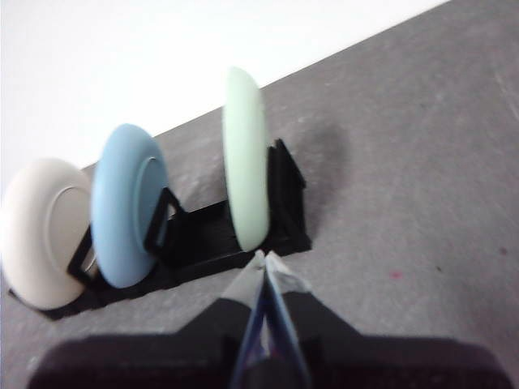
Aligning the TCP with the plate at (130, 178) requires a shift to the left.
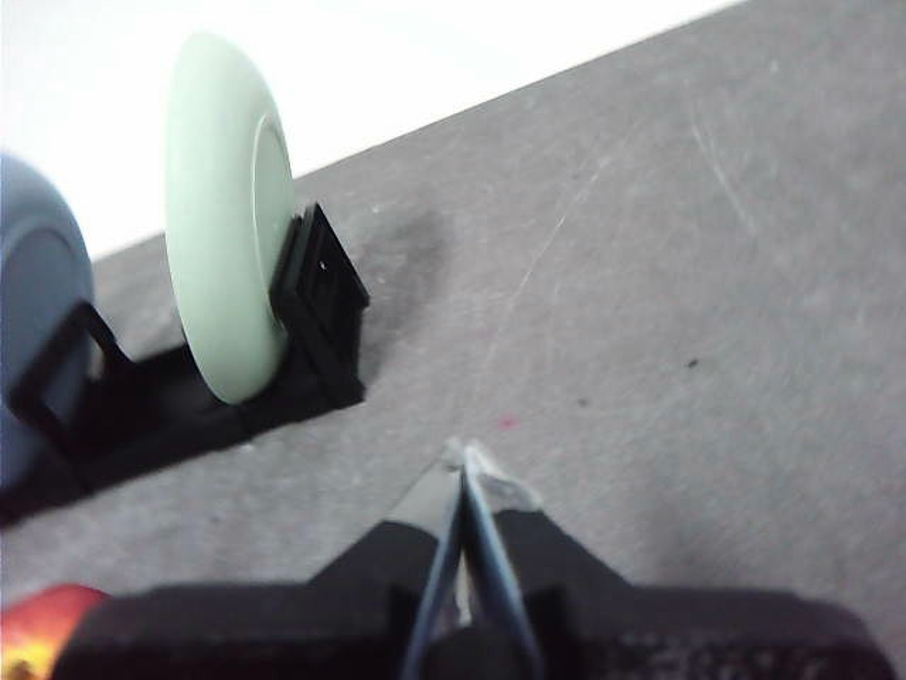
Aligning the TCP with the plate at (231, 197) requires a shift to the left.
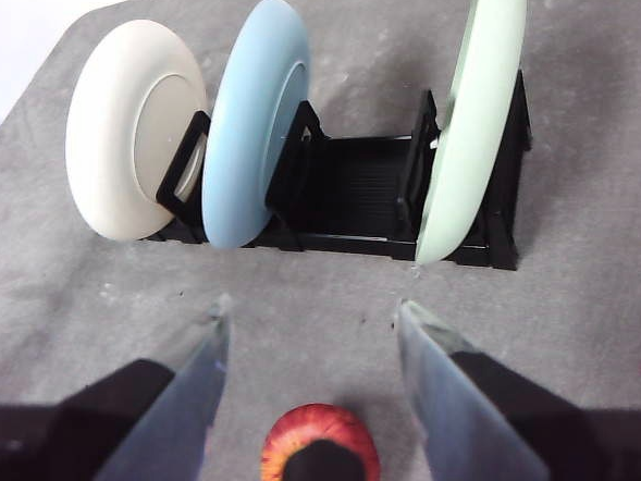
Aligning the TCP with the plate at (138, 94) requires a shift to the left.
